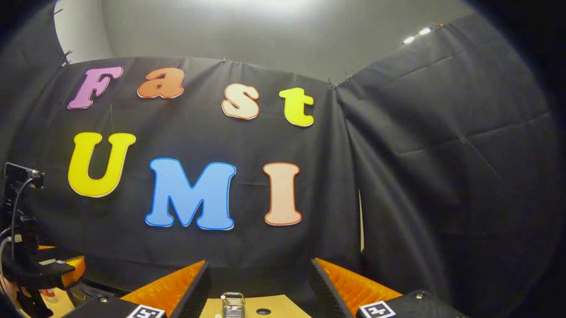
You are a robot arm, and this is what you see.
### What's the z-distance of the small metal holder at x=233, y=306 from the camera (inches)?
approx. 18.6 in

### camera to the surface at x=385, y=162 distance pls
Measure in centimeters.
approx. 91.3 cm

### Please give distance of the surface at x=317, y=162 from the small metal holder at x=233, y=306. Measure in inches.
approx. 31.7 in

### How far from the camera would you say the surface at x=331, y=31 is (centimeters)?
approx. 179.7 cm

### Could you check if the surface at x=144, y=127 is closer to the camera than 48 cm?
no

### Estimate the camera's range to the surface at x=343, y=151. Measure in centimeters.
approx. 105.5 cm

